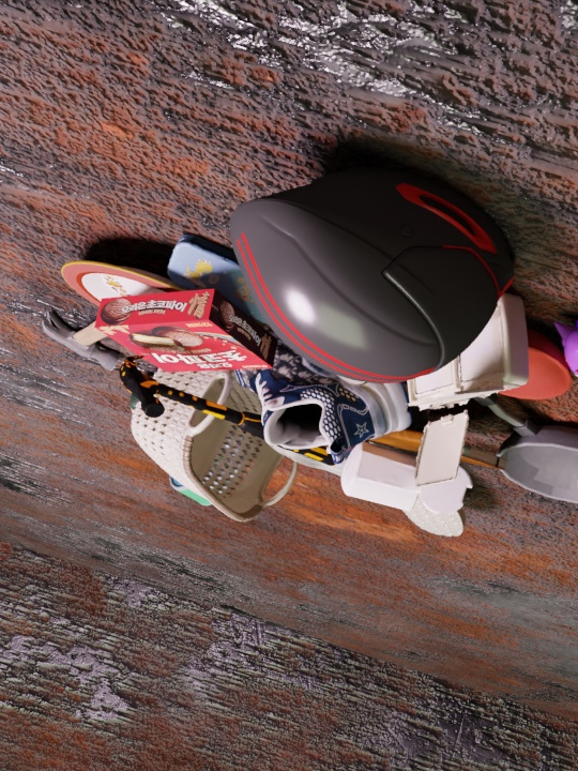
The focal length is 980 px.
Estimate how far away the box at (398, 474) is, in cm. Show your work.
Edge pixels: (343, 463), (463, 495)
True size parallel to the image plane ≈ 16.7 cm
Size in the image = √((463 − 343)² + (495 − 463)²) = 124 px
Depth = focal length × true size ÷ size in the image = 980 × 16.7 ÷ 124 = 132.0 cm
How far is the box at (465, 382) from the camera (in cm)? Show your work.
Edge pixels: (519, 297), (416, 481)
True size parallel to the image plane ≈ 20.9 cm
Size in the image = √((519 − 416)² + (481 − 297)²) = 211 px
Depth = focal length × true size ÷ size in the image = 980 × 20.9 ÷ 211 = 97.1 cm
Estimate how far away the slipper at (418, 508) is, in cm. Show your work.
Edge pixels: (365, 447), (463, 495)
True size parallel to the image plane ≈ 16.0 cm
Size in the image = √((463 − 365)² + (495 − 447)²) = 109 px
Depth = focal length × true size ÷ size in the image = 980 × 16.0 ÷ 109 = 143.9 cm
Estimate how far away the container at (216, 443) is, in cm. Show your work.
Edge pixels: (136, 405), (259, 514)
True size parallel to the image plane ≈ 22.2 cm
Size in the image = √((259 − 136)² + (514 − 405)²) = 164 px
Depth = focal length × true size ÷ size in the image = 980 × 22.2 ÷ 164 = 132.7 cm
